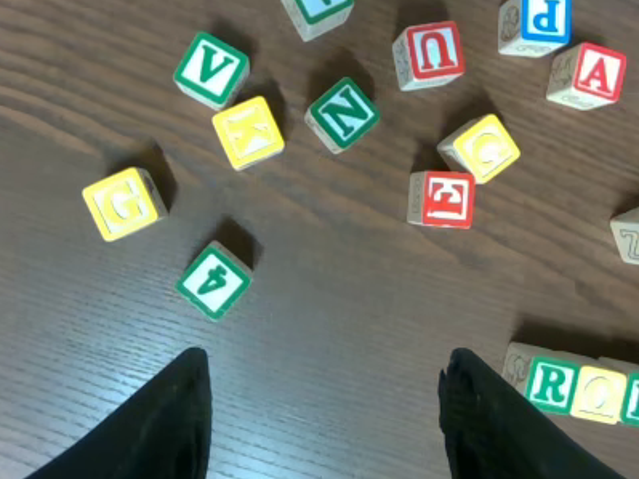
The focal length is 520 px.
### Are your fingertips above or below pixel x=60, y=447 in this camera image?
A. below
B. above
B. above

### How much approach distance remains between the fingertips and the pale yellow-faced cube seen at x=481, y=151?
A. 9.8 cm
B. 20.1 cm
B. 20.1 cm

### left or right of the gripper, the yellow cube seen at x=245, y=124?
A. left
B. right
A. left

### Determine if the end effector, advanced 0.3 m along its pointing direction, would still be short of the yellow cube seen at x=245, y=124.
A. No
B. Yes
A. No

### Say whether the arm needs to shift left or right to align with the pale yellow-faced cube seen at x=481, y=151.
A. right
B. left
A. right

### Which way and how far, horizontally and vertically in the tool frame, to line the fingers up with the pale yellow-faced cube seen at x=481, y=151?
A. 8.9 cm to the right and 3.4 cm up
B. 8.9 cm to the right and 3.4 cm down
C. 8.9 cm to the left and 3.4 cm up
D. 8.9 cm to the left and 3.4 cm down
B. 8.9 cm to the right and 3.4 cm down

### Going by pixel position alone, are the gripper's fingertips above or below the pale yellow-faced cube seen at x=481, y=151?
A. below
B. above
A. below

